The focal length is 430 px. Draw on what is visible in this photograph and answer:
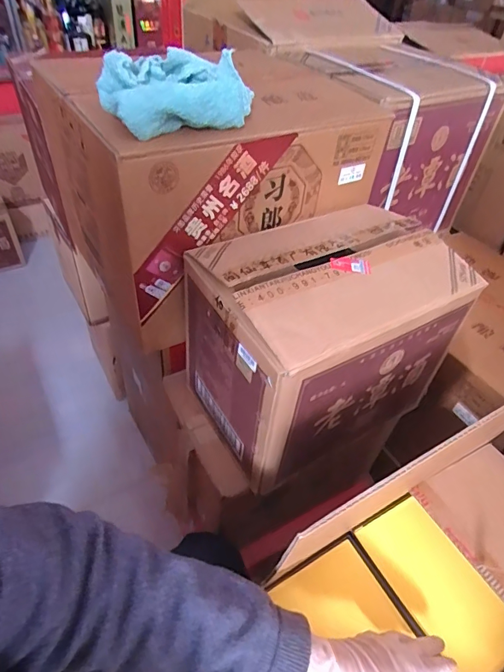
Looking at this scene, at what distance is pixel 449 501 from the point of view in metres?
0.490

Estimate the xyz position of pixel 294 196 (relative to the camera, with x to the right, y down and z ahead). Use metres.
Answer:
(0.061, -0.199, 0.609)

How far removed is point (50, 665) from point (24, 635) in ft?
0.140

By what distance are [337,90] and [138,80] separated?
345 millimetres

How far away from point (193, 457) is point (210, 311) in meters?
0.259

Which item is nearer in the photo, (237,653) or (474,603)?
(237,653)

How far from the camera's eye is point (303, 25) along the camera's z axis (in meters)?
0.951

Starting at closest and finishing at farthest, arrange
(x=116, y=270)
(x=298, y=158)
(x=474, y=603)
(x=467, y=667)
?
(x=467, y=667) → (x=474, y=603) → (x=298, y=158) → (x=116, y=270)

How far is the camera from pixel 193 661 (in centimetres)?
29.8

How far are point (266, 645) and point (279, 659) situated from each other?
0.012m

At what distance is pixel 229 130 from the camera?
1.678 feet

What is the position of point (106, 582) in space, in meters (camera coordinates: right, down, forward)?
(-0.100, 0.169, 0.293)

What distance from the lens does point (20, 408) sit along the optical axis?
2.080 meters

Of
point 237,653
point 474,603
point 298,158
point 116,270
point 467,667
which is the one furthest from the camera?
point 116,270

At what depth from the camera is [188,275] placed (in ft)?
1.830

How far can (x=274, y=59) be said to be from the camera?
0.841 m

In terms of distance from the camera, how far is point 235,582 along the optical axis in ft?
1.122

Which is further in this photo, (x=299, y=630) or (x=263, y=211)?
(x=263, y=211)

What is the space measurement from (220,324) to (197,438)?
245 millimetres

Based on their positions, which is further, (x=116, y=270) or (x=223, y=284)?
(x=116, y=270)

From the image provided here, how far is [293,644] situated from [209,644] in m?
0.061

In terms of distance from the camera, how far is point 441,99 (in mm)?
711

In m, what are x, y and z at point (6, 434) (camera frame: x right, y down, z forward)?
(-1.195, 0.477, 2.071)
